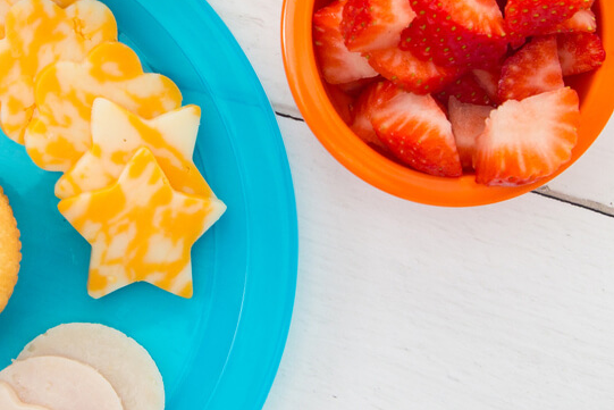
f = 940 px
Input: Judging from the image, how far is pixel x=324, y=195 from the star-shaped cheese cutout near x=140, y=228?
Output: Best guess: 43 millimetres.
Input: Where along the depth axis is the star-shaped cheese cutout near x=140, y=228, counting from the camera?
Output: It's 205 millimetres away.
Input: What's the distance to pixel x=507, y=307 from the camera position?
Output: About 224 millimetres.
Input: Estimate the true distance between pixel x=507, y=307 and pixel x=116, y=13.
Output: I get 115 millimetres.
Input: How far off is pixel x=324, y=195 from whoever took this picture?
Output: Roughly 219 millimetres.
